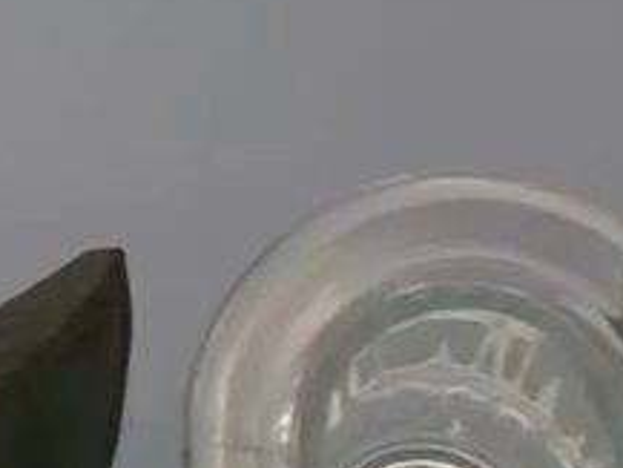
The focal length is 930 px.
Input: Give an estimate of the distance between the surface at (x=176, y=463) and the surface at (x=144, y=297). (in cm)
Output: It comes to 4.1 centimeters.
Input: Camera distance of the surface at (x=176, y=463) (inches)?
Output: 8.5 inches, roughly.
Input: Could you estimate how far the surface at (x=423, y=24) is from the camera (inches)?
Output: That's 10.1 inches.
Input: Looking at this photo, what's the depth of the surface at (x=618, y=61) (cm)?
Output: Its depth is about 24.8 centimeters.
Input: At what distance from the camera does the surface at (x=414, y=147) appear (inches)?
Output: Around 9.6 inches.
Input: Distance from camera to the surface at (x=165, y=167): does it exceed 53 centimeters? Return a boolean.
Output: false
